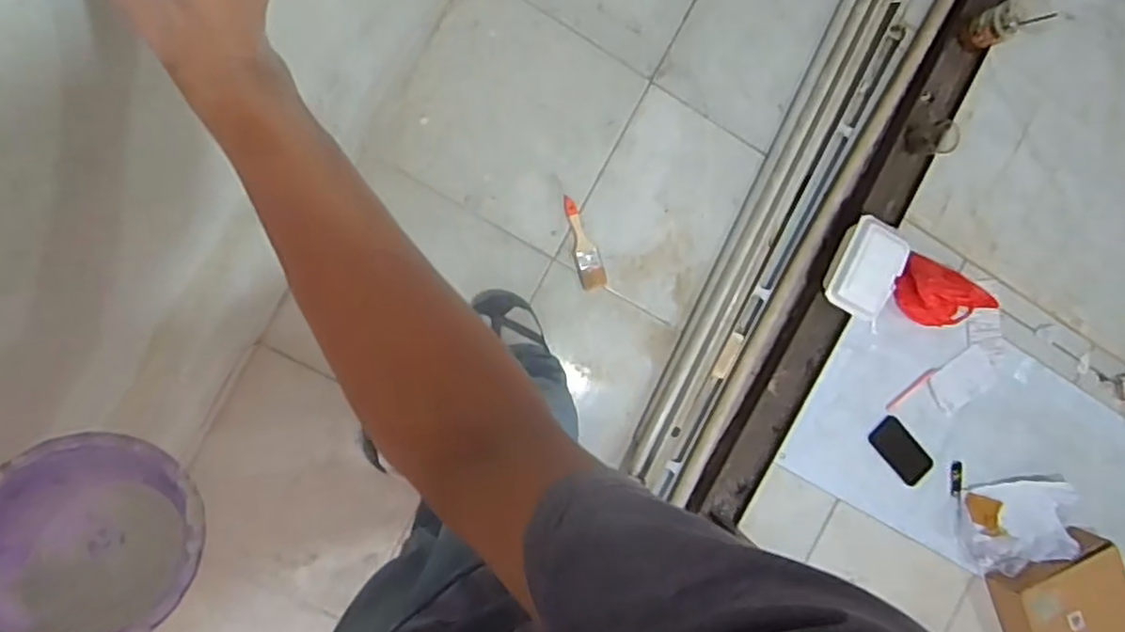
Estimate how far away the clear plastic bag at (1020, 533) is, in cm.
156.0
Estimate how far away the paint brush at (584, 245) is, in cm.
139.3
